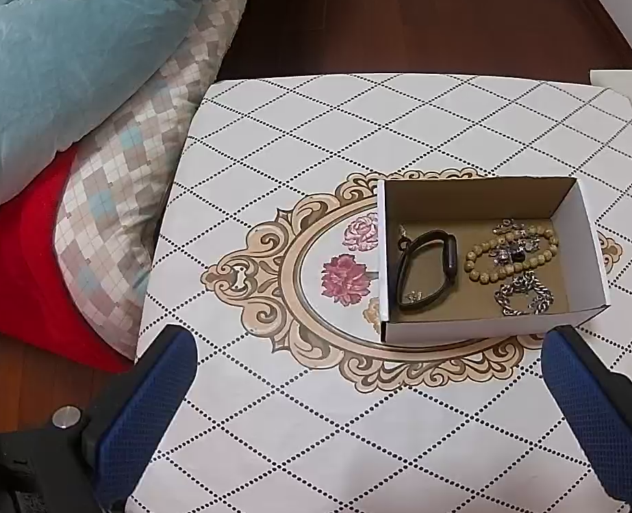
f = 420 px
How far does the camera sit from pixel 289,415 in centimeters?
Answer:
33.4 cm
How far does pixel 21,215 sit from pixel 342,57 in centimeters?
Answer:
99.4 cm
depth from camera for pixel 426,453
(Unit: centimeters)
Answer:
30.6 cm
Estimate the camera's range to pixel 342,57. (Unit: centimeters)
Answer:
111.7 cm
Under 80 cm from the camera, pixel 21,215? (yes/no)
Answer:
yes
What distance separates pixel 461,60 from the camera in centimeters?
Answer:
106.2 cm
